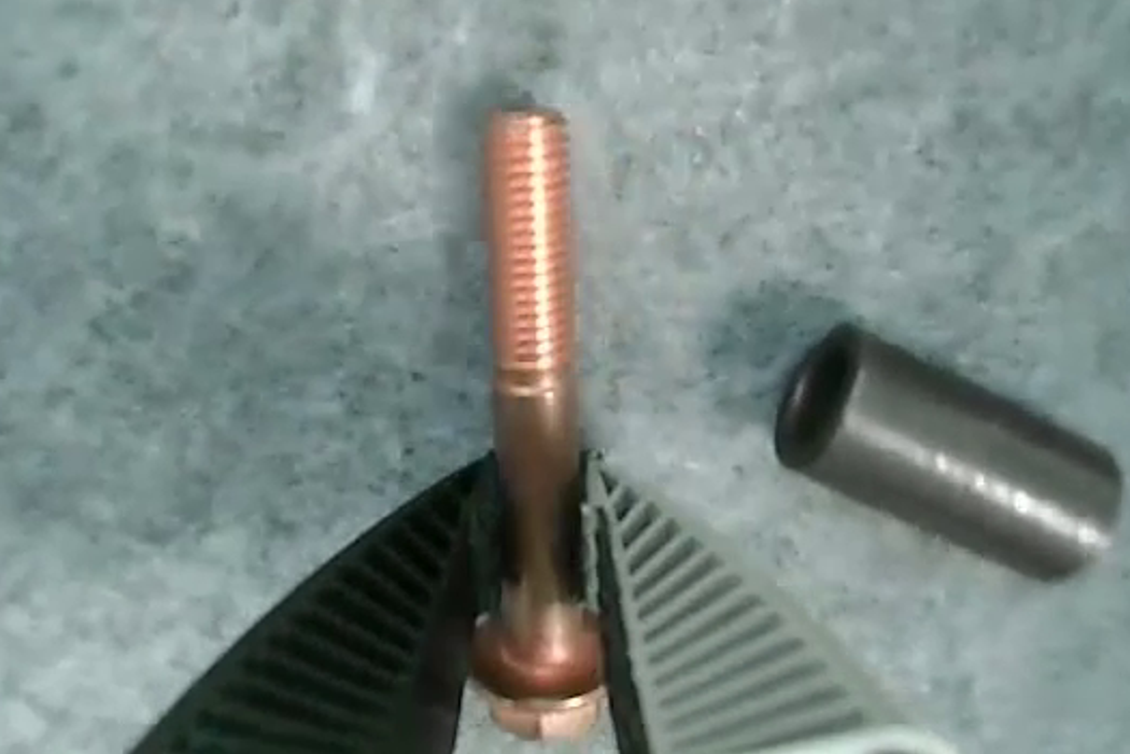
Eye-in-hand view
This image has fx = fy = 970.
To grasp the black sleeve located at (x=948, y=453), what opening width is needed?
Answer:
1.7 cm
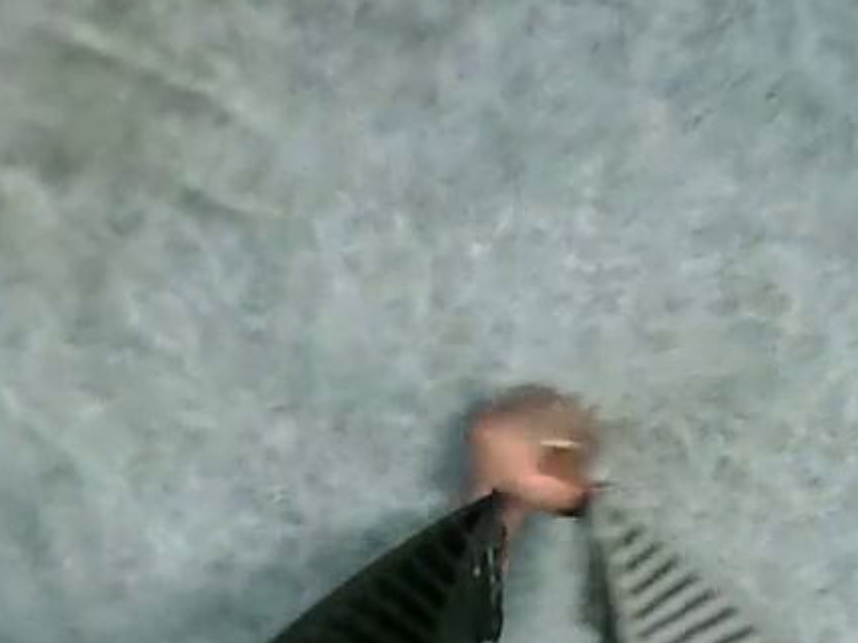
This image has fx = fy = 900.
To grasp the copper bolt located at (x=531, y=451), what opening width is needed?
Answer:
1.9 cm
